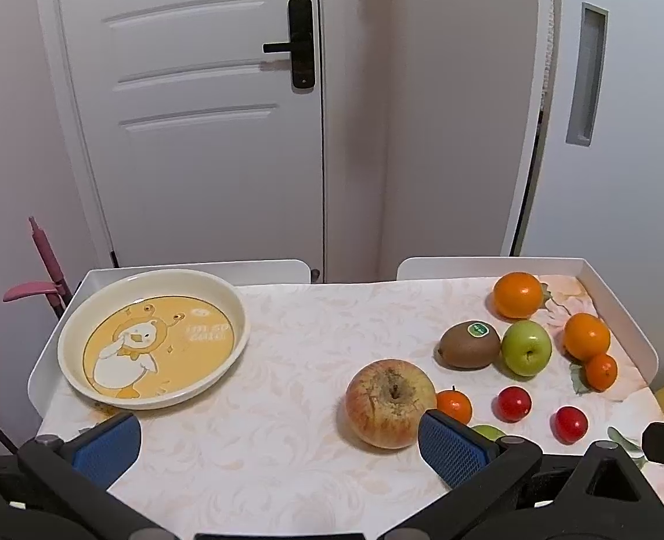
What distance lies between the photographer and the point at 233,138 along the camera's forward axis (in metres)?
1.274

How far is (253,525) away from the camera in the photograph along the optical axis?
275 mm

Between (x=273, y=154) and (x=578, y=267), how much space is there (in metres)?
1.002

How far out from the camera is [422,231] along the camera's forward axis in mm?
1020

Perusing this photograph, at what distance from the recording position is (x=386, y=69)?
1194 mm

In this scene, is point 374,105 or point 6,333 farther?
point 374,105

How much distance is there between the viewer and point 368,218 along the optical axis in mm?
1482

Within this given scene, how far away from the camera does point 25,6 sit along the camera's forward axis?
83.8cm

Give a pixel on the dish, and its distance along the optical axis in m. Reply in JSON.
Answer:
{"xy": [154, 345], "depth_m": 0.421}

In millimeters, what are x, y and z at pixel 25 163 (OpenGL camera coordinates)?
(-829, 323, -957)

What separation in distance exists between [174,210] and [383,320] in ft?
3.645

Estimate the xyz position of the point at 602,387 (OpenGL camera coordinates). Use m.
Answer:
(0.288, -0.112, -0.379)

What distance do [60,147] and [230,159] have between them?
0.558 meters

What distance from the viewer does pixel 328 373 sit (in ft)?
1.346

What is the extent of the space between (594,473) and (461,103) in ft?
2.433

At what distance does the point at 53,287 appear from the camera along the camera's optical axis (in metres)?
0.589

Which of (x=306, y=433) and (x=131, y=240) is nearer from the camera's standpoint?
(x=306, y=433)

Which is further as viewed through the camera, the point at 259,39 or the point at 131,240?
the point at 131,240
